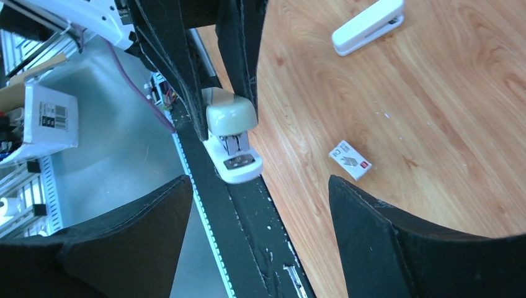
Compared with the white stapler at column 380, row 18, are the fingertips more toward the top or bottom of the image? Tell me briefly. The fingertips are closer to the bottom edge than the white stapler at column 380, row 18.
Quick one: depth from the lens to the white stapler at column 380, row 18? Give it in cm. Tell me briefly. 37 cm or so.
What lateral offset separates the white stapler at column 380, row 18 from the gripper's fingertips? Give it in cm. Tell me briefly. Looks like 17 cm to the right.
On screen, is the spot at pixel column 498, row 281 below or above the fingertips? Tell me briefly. In the image, the spot at pixel column 498, row 281 is below the fingertips.
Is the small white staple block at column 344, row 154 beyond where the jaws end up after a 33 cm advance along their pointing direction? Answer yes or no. No
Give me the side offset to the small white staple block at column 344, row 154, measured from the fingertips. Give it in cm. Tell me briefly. My estimate is 13 cm to the right.
